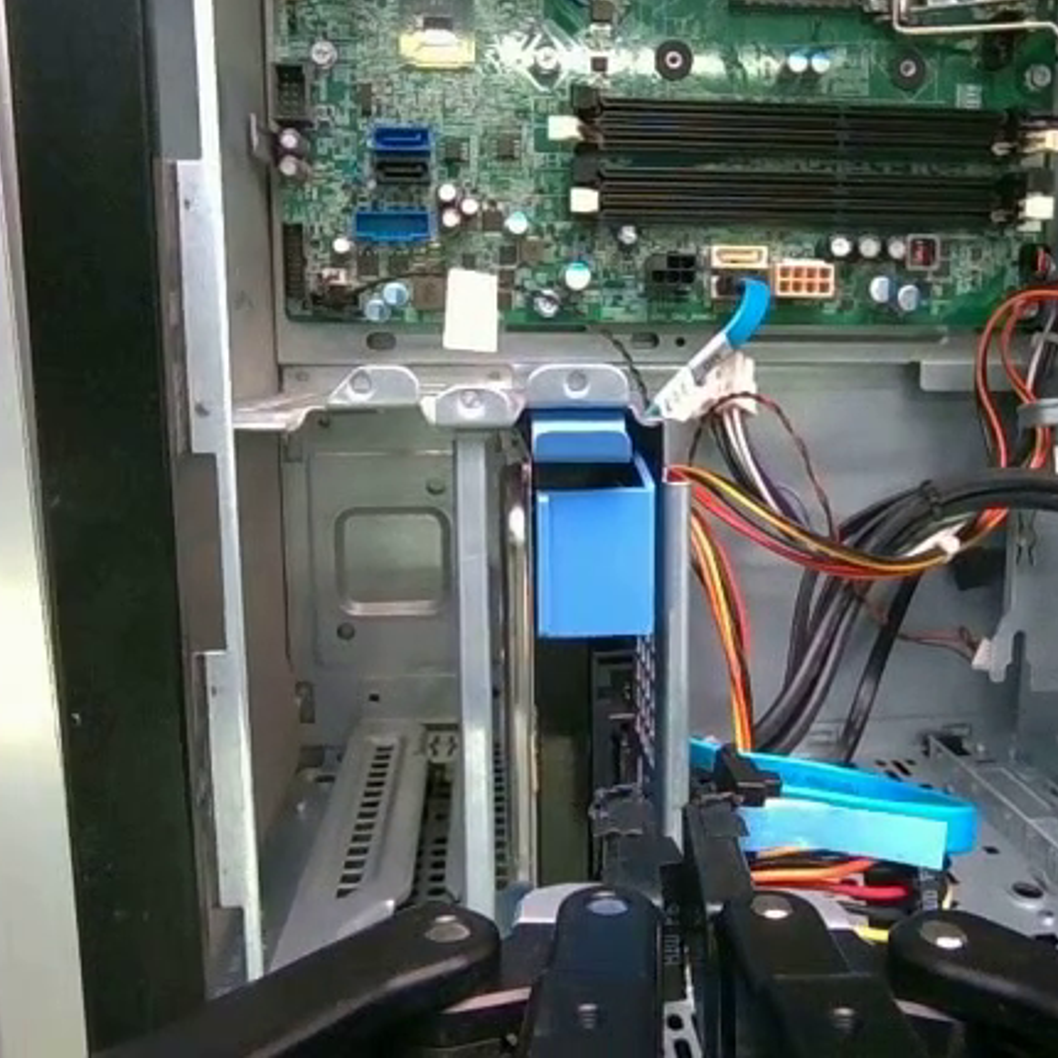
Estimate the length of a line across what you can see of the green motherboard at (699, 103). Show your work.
Real span ≈ 24.4 cm
Edges: (271, 103), (1049, 103)
Span in the image = 1049 − 271 = 778 px
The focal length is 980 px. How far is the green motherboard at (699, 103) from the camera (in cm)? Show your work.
Depth = focal length × real span ÷ span in the image = 980 × 24.4 ÷ 778 = 30.7 cm
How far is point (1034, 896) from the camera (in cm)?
25.4
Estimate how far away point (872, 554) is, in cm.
27.7
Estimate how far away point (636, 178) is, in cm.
29.8
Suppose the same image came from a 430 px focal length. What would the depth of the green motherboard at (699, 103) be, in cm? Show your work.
Depth = focal length × real span ÷ span in the image = 430 × 24.4 ÷ 778 = 13.5 cm
